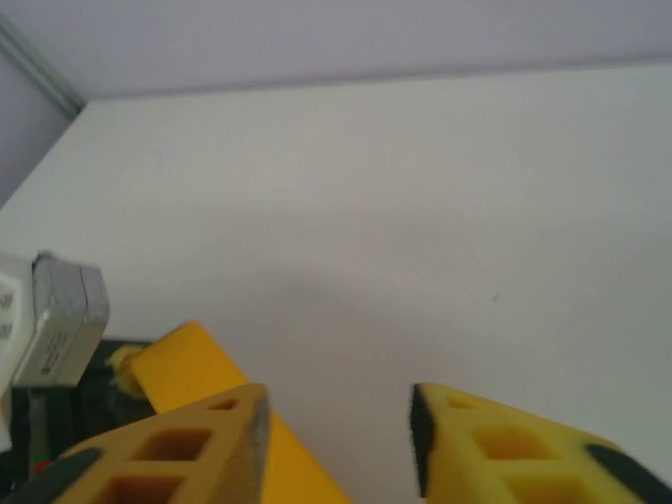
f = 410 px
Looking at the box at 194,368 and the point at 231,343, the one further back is the point at 231,343.
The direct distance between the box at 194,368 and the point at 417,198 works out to 27cm.
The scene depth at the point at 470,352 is 31cm.
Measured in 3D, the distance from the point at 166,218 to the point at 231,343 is 20cm.
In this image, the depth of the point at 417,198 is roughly 40cm.
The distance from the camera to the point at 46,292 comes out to 17cm.
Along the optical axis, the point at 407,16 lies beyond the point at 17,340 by 29cm.
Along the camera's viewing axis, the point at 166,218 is 49cm out.
